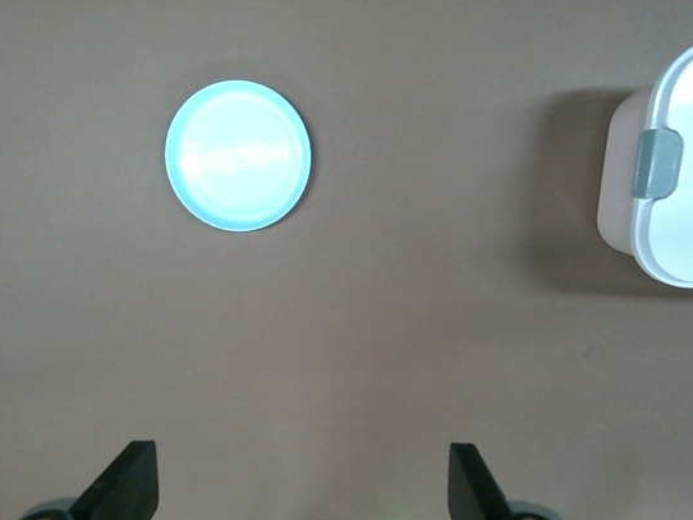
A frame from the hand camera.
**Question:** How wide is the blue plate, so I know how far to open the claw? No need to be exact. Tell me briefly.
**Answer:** Side to side, the width of the blue plate is about 18 cm.

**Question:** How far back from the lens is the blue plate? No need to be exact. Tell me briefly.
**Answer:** The blue plate lies at roughly 63 cm from the camera.

